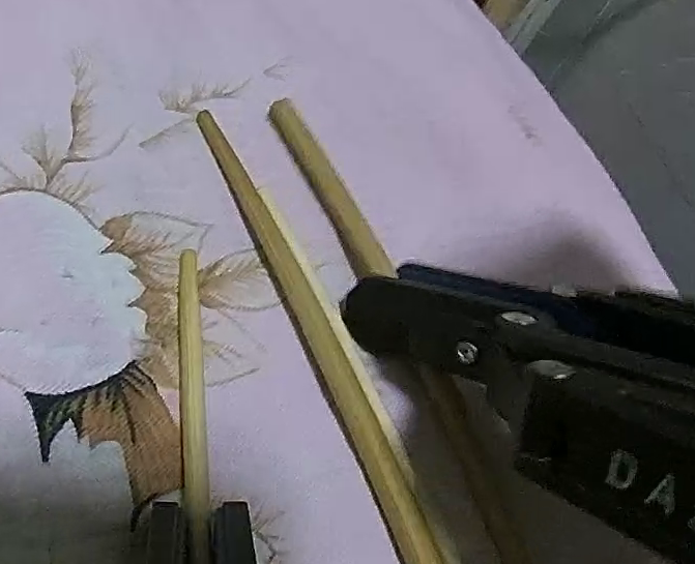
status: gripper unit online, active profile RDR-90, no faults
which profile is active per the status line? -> Profile RDR-90
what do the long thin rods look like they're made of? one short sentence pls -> They look like they're made of wood or bamboo.
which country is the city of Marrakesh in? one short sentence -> Marrakesh is in Morocco.
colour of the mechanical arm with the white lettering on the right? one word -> Black
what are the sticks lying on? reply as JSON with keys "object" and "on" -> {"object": "sticks", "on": "patterned cloth"}
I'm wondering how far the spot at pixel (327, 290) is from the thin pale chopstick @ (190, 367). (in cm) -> 4.4cm
